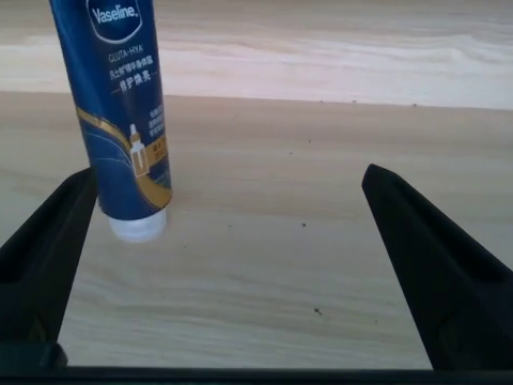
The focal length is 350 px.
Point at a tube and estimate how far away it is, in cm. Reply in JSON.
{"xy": [118, 118], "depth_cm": 23.5}
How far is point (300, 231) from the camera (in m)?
0.311
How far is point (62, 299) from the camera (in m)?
0.089
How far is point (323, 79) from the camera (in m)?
0.542
